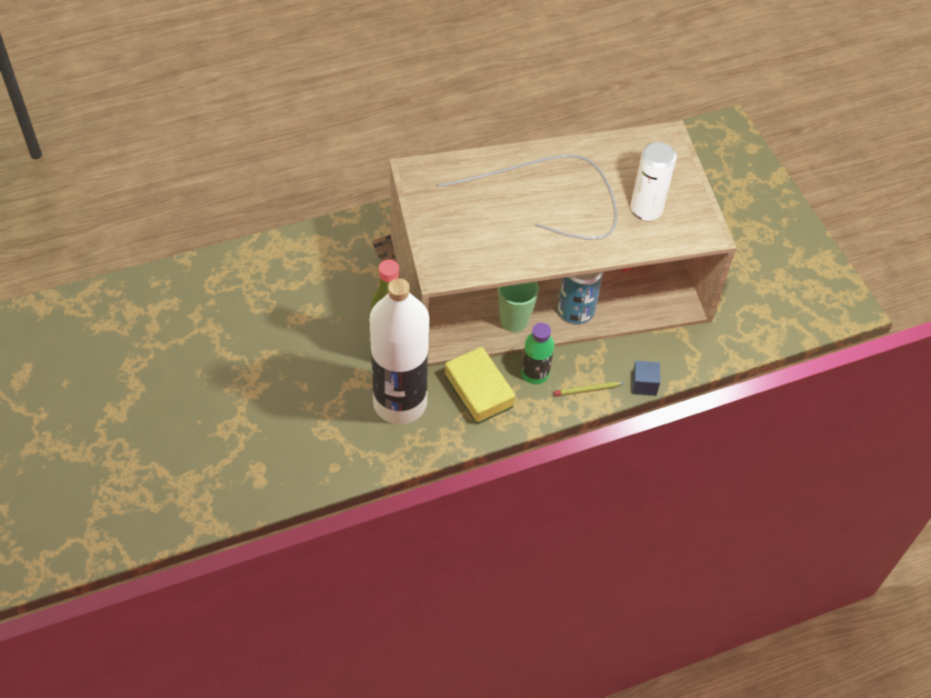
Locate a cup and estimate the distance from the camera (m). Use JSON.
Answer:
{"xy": [516, 304], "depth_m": 2.083}

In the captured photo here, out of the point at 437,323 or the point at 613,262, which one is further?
the point at 437,323

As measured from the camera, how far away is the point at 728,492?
5.975 feet

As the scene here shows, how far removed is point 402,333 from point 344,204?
1309 mm

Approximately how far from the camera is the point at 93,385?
208.6 cm

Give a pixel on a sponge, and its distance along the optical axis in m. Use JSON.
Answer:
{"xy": [479, 385], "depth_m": 2.068}

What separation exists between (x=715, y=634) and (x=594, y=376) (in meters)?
0.606

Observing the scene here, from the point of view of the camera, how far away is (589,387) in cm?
210.9

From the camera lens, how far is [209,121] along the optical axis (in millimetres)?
3260

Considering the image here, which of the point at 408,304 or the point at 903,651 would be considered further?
the point at 903,651

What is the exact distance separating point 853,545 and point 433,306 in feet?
2.813

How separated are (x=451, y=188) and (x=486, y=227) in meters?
0.100

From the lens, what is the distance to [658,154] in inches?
77.29

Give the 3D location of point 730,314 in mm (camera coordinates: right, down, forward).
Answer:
(461, -59, 2216)

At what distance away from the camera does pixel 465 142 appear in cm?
325.1

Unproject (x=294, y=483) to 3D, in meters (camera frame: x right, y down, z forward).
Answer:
(-0.269, 0.212, 1.998)

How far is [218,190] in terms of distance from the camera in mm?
3130

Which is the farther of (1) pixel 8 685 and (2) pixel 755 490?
(2) pixel 755 490

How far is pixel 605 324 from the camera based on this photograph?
7.159ft
